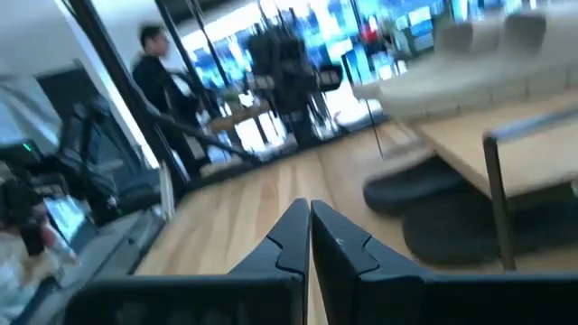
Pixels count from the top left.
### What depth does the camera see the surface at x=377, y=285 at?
5.3 centimeters

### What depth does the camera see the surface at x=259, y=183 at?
67.4 centimeters

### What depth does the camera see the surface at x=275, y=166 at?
72.9 centimeters

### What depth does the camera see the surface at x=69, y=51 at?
180.9 centimeters

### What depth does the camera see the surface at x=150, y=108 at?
68.0 centimeters

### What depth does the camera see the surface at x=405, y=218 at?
34.6 centimeters

